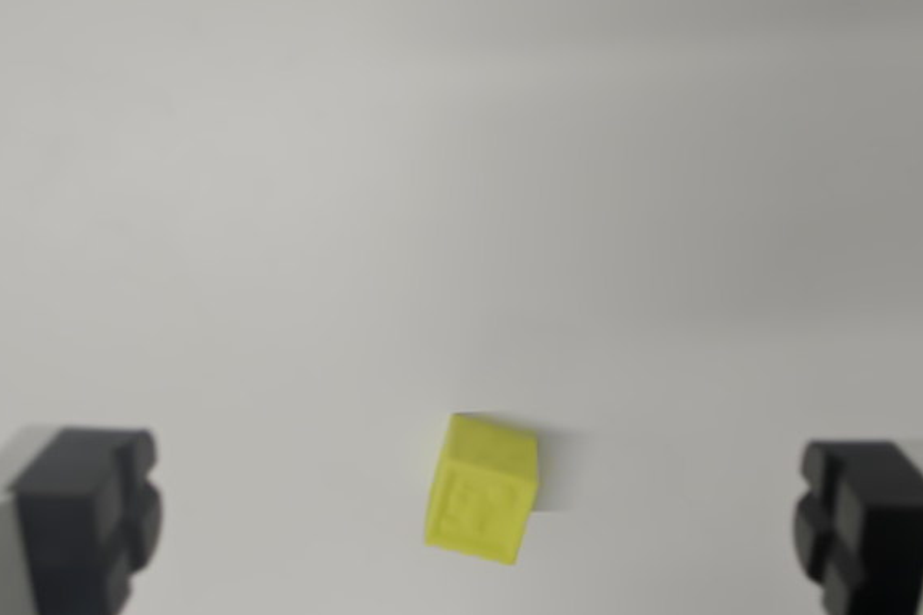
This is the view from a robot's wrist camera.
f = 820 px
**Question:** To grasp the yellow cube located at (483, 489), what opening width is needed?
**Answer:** I'd say 5.8 centimeters.

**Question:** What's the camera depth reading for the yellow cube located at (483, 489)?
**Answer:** I'd say 45.6 centimeters.

